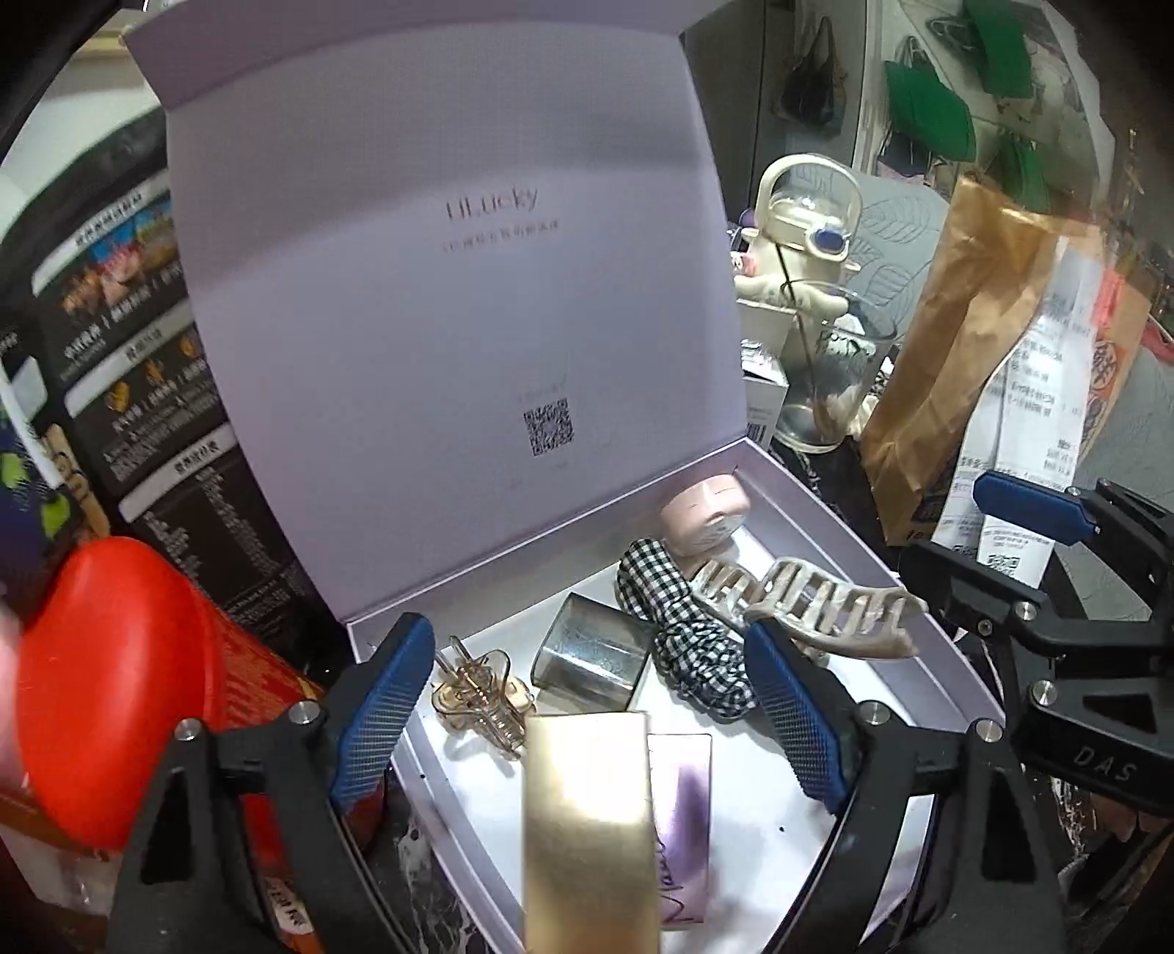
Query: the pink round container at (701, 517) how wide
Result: About 5 centimetres.
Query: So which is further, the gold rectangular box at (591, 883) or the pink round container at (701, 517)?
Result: The pink round container.
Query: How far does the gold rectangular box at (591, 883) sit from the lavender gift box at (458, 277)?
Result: About 21 centimetres.
